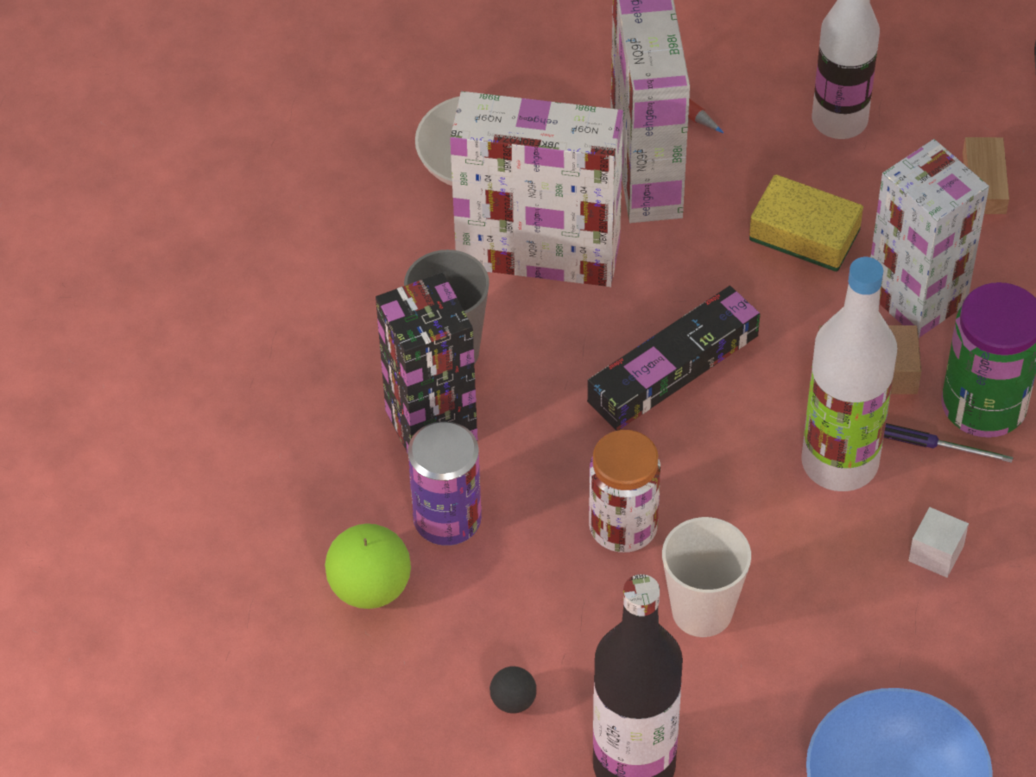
Operator: i need the depth for the cup at column 704, row 573
Reply in plain English.
Robot: From the look of it, the cup at column 704, row 573 is 272 centimeters from the camera.
Operator: Depth to the sponge at column 805, row 223, please. Reply in plain English.
Robot: The sponge at column 805, row 223 has a depth from the camera of 294 centimeters.
Operator: Please report the distance between the lens and point column 657, row 767. Reply in plain English.
Robot: The estimated depth of point column 657, row 767 from the camera is 257 centimeters.
Operator: Tell me the distance from the viewpoint to the box at column 650, row 106. Reply in plain English.
Robot: The camera sees the box at column 650, row 106 at a depth of 285 centimeters.
Operator: What distance separates the sponge at column 805, row 223 from the block at column 988, row 169? Reply in plain English.
Robot: Going straight from the sponge at column 805, row 223 to the block at column 988, row 169 covers 21 centimeters.
Operator: Could you figure out which of point column 811, row 769 and point column 103, row 89 is farther away? Reply in plain English.
Robot: Comparing point column 811, row 769 with point column 103, row 89, the object at greater depth is point column 103, row 89.
Operator: depth of the block at column 988, row 169
Reply in plain English.
Robot: From the viewpoint of this photo, the block at column 988, row 169 is 300 centimeters away.
